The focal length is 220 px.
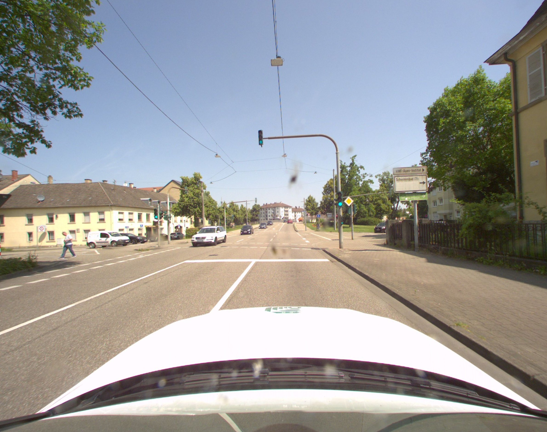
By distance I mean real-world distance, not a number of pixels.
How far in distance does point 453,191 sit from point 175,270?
21926 millimetres

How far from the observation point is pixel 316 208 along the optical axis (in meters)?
73.6

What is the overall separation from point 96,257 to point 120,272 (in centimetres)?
803

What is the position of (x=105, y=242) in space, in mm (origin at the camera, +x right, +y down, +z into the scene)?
(-17459, 2698, 23728)

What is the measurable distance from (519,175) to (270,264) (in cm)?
1135

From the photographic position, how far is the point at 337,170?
12611 mm

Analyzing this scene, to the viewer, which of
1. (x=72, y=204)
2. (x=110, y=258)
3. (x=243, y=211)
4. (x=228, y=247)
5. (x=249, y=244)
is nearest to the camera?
(x=110, y=258)

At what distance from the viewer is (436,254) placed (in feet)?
28.7

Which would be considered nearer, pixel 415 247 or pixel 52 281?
pixel 52 281

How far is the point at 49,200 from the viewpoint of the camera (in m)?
38.8

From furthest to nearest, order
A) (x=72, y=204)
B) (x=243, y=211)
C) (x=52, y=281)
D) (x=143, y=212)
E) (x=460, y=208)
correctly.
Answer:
(x=243, y=211) → (x=143, y=212) → (x=72, y=204) → (x=460, y=208) → (x=52, y=281)

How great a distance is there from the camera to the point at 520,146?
940 cm

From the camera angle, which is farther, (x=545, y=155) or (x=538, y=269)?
(x=545, y=155)

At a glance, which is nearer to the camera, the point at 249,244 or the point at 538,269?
the point at 538,269

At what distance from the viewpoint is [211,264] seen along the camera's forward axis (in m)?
8.69

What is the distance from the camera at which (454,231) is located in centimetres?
833

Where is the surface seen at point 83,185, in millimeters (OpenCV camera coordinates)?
(-34273, -5508, 41628)

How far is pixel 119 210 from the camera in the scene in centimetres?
3841

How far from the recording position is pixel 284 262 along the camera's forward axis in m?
8.80

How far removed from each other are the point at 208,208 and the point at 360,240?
105ft

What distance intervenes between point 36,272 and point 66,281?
381 centimetres

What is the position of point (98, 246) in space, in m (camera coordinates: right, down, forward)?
(-18.20, 3.10, 23.81)

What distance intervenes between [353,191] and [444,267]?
46807 mm
